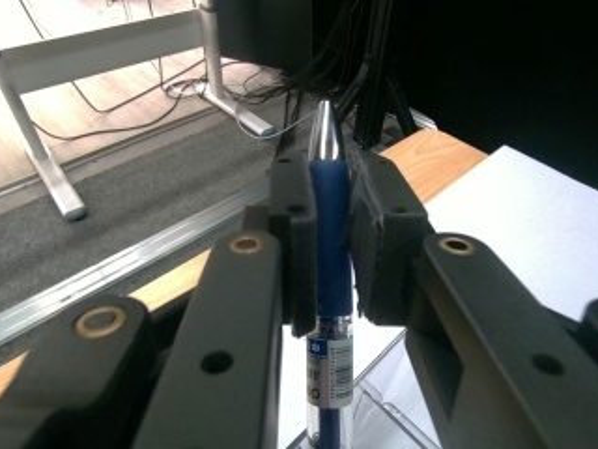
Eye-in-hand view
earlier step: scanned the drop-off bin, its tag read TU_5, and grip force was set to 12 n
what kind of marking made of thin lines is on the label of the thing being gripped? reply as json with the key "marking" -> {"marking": "barcode"}
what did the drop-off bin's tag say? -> it read TU_5
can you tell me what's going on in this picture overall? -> a black gripper is holding a blue pen with a silver tip upright, above a wooden table with white paper and something clear and plastic on it. behind it there's a grey carpet, light metal furniture legs and a bunch of loose cables on the floor.
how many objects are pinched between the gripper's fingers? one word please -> one
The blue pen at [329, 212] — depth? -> Somewhere near 0.1 m.
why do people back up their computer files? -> so they can get their files back if the originals are lost, damaged or deleted.
